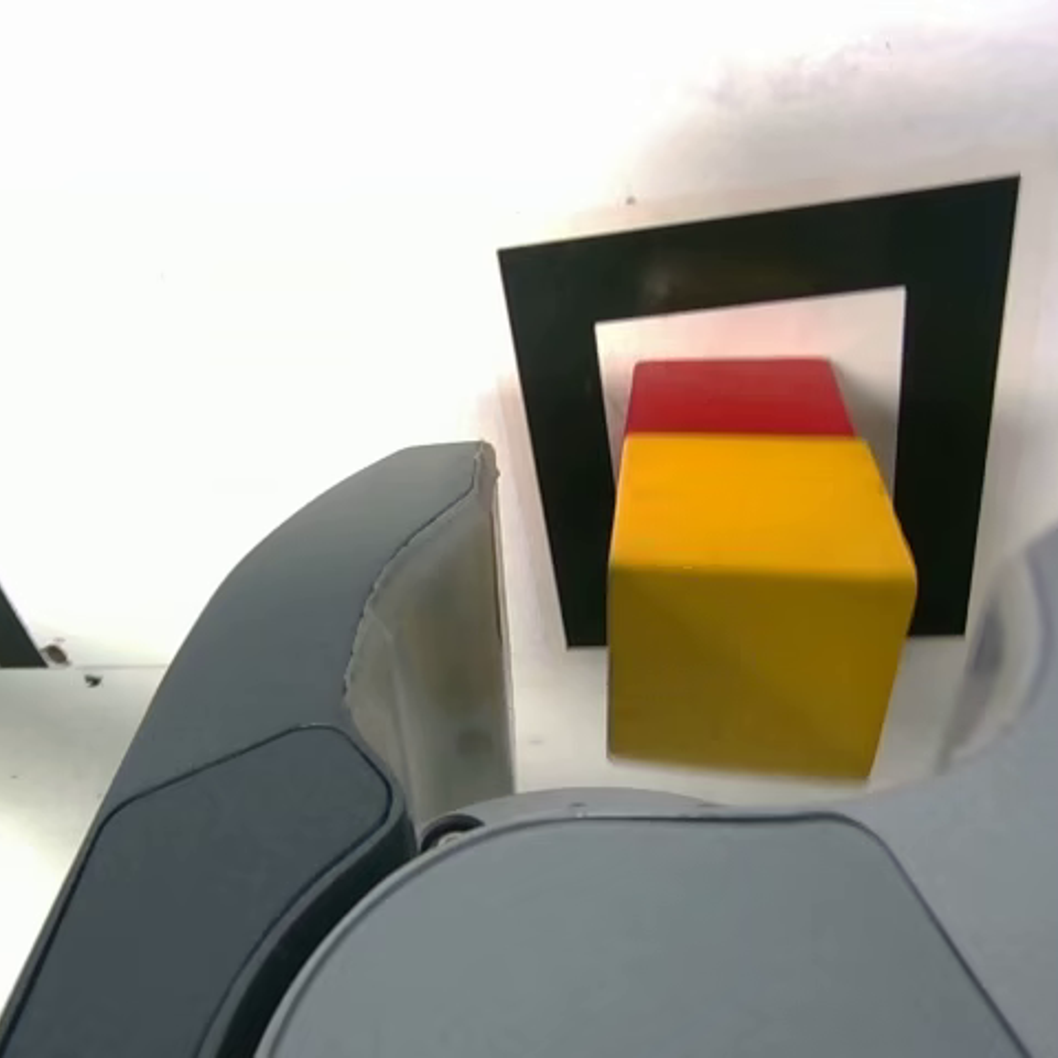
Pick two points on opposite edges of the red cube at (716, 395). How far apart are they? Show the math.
Physical size: about 3.9 cm
Edges: (631, 395), (843, 397)
Size in pixels = sqrt((843 - 631)^2 + (397 - 395)^2) = 212 px
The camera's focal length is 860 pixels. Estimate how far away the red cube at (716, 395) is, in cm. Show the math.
Depth = focal length * physical size / size in pixels = 860 * 3.9 / 212 = 15.8 cm
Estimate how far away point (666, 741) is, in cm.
12.8
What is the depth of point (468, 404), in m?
0.198
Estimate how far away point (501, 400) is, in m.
0.196
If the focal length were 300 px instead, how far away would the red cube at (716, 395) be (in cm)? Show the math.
Depth = focal length * physical size / size in pixels = 300 * 3.9 / 212 = 5.5 cm
